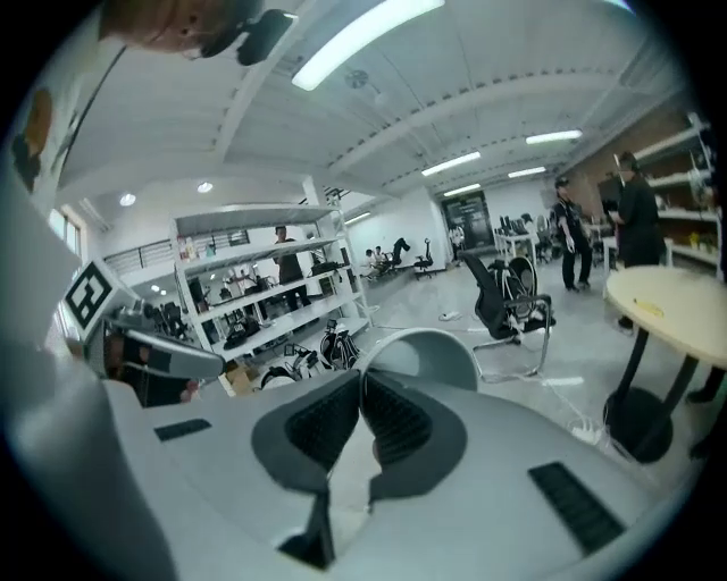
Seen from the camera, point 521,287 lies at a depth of 0.91 m.
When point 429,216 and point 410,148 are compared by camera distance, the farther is point 429,216.
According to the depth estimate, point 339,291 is 2.71 m from the camera.
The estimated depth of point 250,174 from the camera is 1.81 m.
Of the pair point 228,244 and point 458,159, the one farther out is point 228,244.
